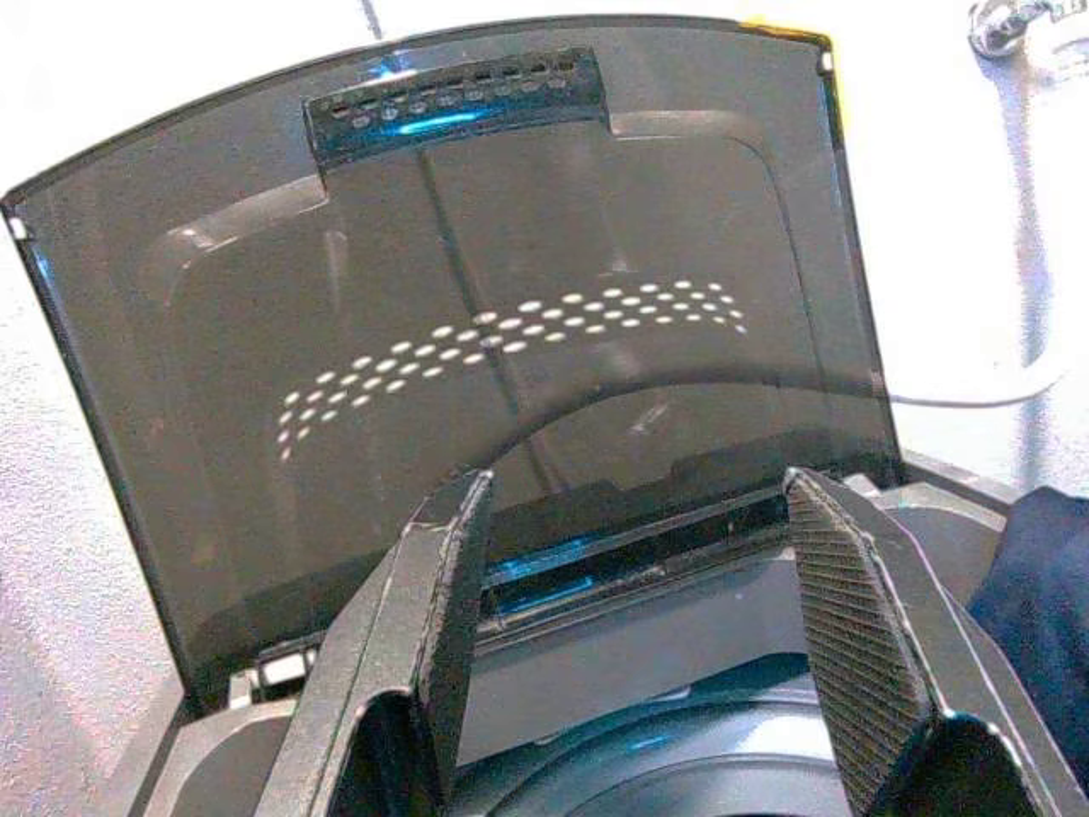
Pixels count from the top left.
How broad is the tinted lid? ~27.9 centimeters.
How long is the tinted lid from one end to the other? ~43.7 centimeters.
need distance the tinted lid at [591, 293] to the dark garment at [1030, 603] ~25.3 centimeters.
